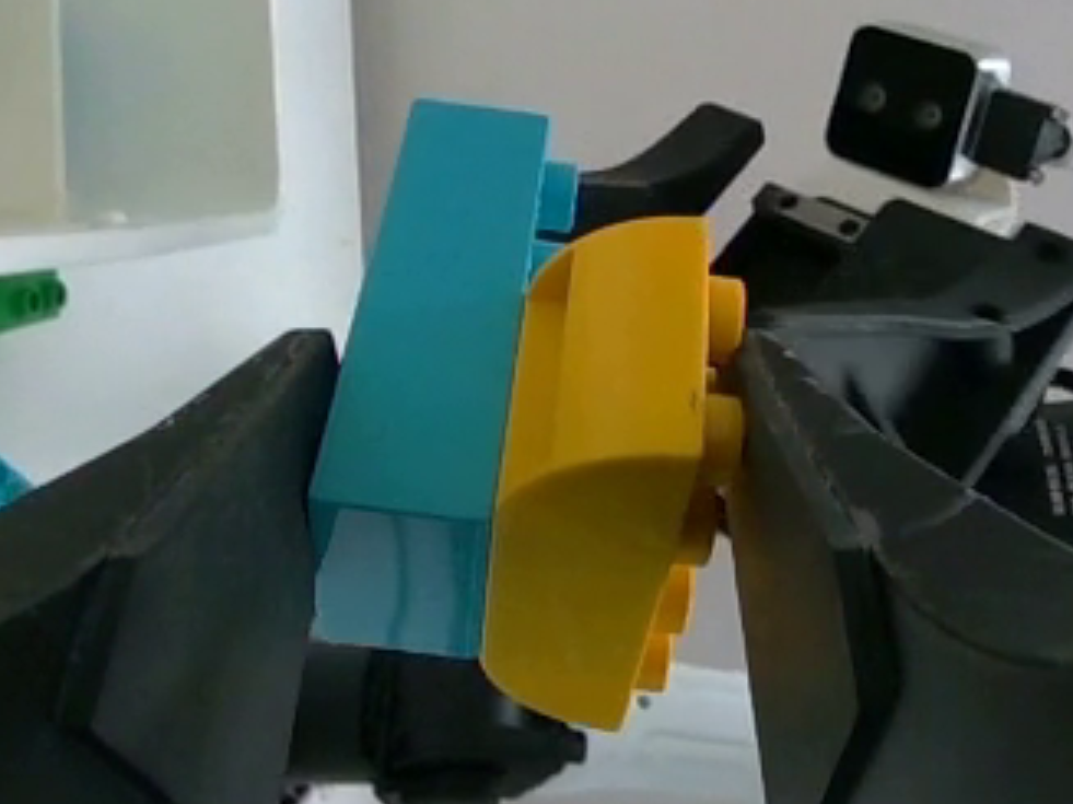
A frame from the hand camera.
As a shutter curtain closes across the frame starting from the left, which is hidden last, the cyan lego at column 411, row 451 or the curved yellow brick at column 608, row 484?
the curved yellow brick
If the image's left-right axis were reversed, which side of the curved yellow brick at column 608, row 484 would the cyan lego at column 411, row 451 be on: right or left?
right
